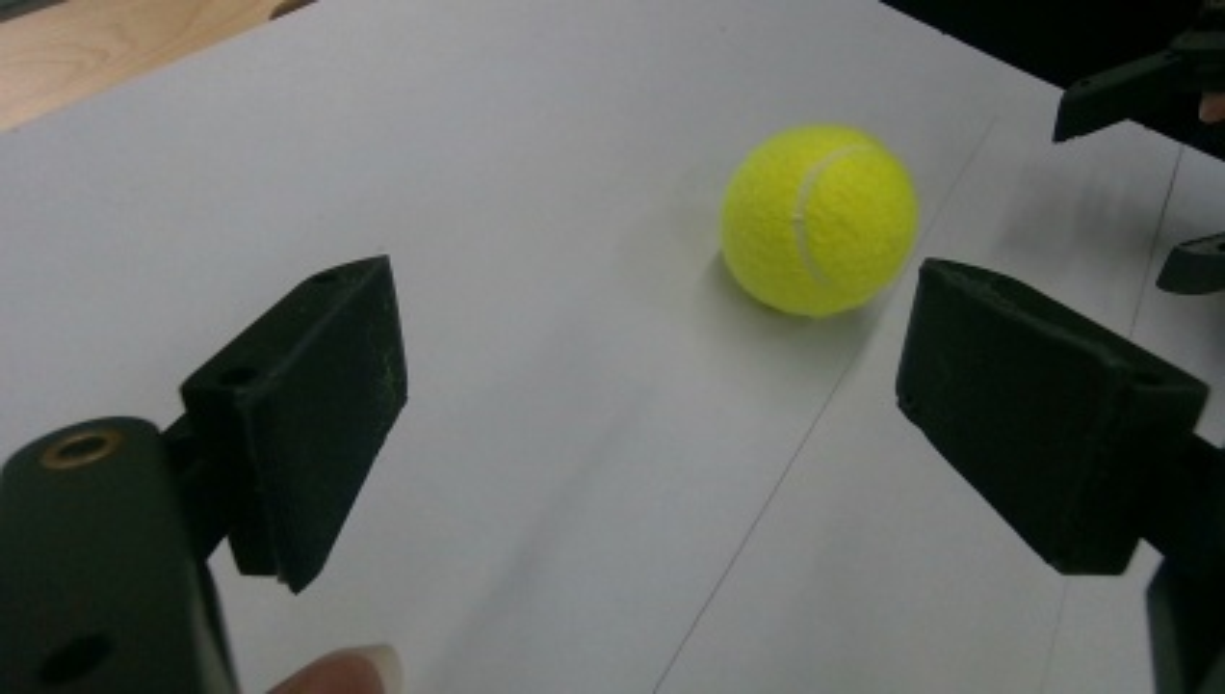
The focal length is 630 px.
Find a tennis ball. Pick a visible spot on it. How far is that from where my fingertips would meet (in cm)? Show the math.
Where the fingertips would meet: at (639, 319), depth ≈ 10.8 cm
Tennis ball: at (819, 200), depth ≈ 19.4 cm
Ahead = object depth - fingertip depth = 19.4 - 10.8 = 8.6 cm
Right of the fingertips ≈ 6.0 cm
Down from the fingertips ≈ -4.1 cm
Distance = sqrt(ahead^2 + right^2 + down^2) = sqrt(8.6^2 + 6.0^2 + (-4.1)^2) = 11.3 cm
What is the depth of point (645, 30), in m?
0.335
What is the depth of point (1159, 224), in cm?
31.5
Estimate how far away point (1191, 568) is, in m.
0.062
